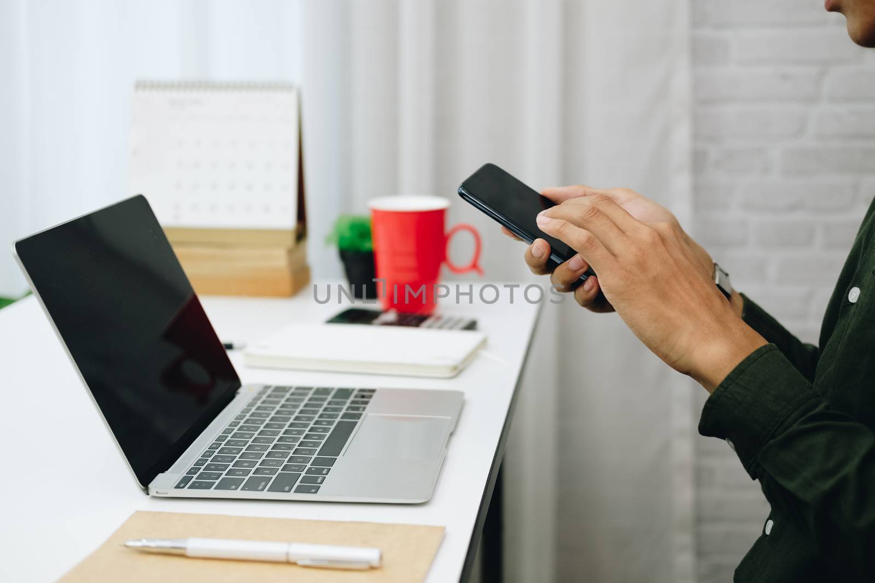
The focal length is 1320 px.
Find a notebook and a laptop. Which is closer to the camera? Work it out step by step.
Notebook: pixel (368, 349), depth ≈ 97.8 cm
Laptop: pixel (205, 392), depth ≈ 85.9 cm
Depths: 85.9 < 97.8
Answer: laptop
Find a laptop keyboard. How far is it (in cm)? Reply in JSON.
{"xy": [280, 441], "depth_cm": 82.3}
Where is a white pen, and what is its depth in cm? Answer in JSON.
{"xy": [262, 551], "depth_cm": 69.8}
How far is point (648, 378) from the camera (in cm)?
137.8
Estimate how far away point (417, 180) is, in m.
1.324
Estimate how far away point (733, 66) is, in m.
1.331
